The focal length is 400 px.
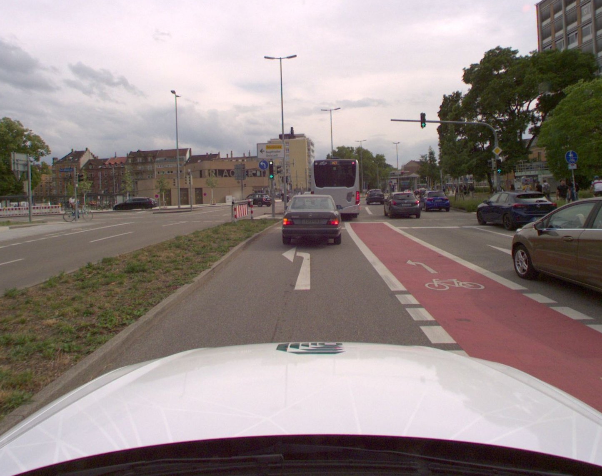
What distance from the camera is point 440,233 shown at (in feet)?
45.9

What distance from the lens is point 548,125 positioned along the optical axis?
23834 mm

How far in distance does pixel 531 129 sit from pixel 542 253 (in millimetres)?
61346

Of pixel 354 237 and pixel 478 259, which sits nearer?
pixel 478 259

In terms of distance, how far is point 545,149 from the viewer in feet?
76.7

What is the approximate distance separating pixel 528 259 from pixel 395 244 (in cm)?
475

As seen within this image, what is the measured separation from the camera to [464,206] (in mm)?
27828

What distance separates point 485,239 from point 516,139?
145 feet

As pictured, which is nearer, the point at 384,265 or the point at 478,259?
the point at 384,265

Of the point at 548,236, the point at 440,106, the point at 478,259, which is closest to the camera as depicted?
the point at 548,236

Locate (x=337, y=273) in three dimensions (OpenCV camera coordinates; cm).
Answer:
(68, 62, 761)

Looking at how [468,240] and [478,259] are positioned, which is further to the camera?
[468,240]

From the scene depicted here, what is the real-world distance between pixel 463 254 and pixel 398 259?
1.69m

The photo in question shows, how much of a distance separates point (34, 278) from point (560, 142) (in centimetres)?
2445

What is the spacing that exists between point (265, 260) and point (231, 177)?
66.0 metres

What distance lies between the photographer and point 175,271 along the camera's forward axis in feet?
24.6

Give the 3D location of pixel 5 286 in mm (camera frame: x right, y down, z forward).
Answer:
(-4913, 761, 6896)

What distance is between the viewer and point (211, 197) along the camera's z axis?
71014 millimetres

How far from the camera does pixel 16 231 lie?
19.2 metres

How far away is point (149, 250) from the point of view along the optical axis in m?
9.67

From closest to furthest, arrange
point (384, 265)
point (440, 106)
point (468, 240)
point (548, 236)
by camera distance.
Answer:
point (548, 236)
point (384, 265)
point (468, 240)
point (440, 106)

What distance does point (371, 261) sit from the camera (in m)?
8.77

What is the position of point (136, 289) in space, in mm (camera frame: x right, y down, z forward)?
(-2394, 716, 6043)
